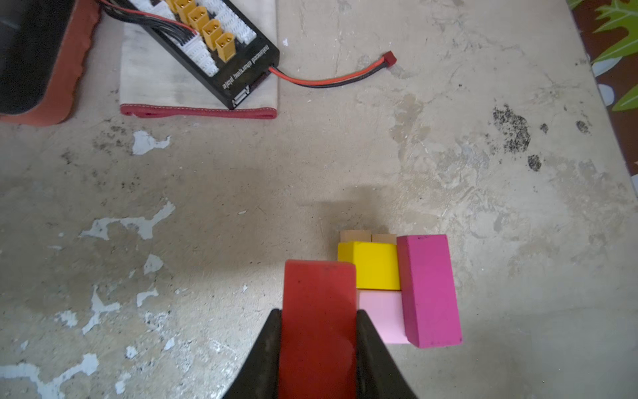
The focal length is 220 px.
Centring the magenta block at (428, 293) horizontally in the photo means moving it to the left.
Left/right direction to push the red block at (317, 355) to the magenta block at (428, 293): right.
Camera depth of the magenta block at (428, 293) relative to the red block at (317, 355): farther.
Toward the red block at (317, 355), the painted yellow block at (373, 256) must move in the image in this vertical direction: down.
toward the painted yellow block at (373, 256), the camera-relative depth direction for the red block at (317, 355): farther
